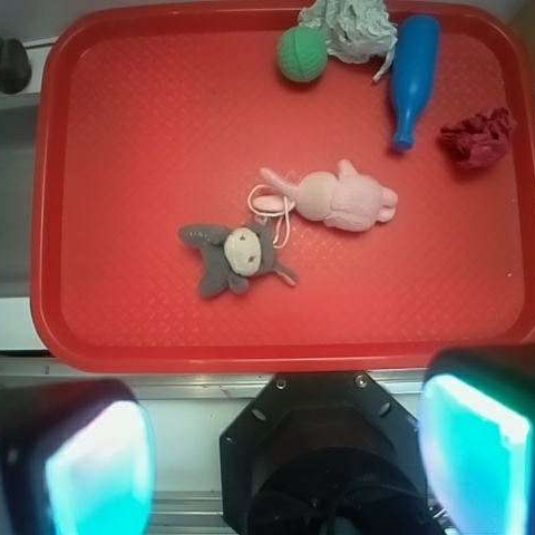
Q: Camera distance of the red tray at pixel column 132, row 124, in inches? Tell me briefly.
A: Approximately 11.7 inches.
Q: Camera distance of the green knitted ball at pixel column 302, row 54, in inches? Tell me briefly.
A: Approximately 10.8 inches.
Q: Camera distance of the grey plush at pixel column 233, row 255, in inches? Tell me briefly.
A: Approximately 10.6 inches.
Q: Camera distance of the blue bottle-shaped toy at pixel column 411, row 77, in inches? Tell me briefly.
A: Approximately 11.1 inches.
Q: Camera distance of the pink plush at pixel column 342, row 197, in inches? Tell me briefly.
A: Approximately 10.3 inches.
